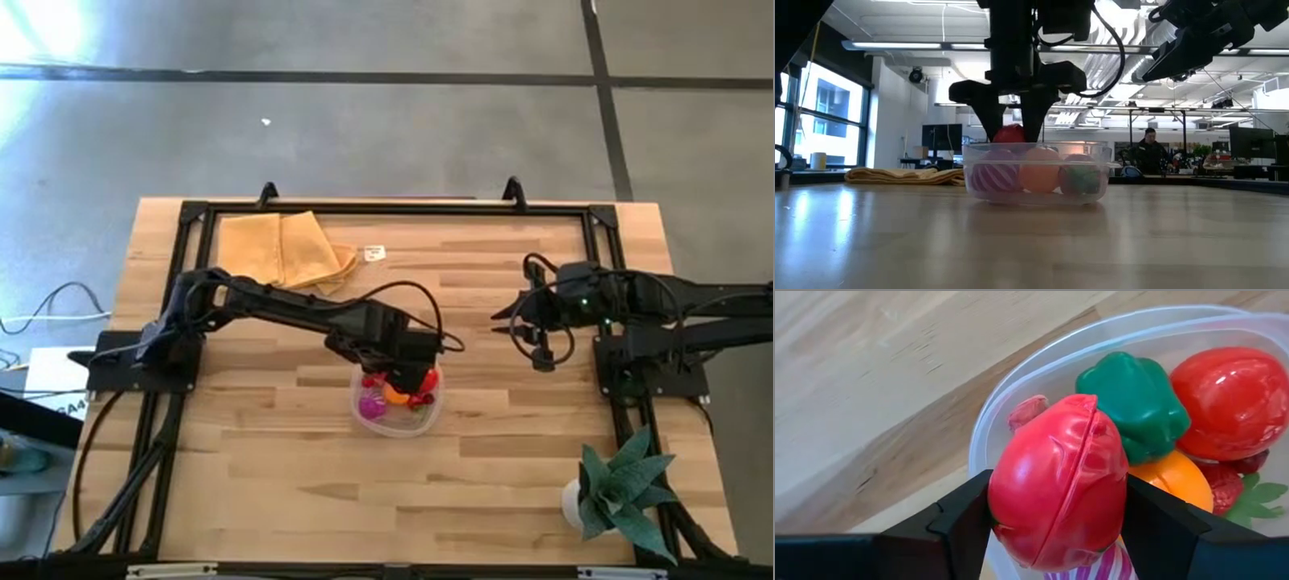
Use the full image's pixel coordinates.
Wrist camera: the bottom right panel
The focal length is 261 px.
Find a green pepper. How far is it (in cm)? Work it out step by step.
Position in the image: (1137, 403)
Opposite edges: (1103, 358), (1172, 449)
Span in pixels = sqrt((1172 - 1103)^2 + (449 - 358)^2) = 114 px
Real span ≈ 5.0 cm
Distance from the camera = focal length * real span / span in pixels = 261 * 5.0 / 114 = 11.4 cm
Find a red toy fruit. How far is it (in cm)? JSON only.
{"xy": [1061, 483], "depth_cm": 7.4}
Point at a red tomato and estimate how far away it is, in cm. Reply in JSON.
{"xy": [1233, 399], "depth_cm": 10.6}
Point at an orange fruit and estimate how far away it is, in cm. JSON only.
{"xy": [1173, 480], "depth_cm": 11.2}
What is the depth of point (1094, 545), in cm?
8.3
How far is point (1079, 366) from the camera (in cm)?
15.2
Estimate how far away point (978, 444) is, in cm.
16.3
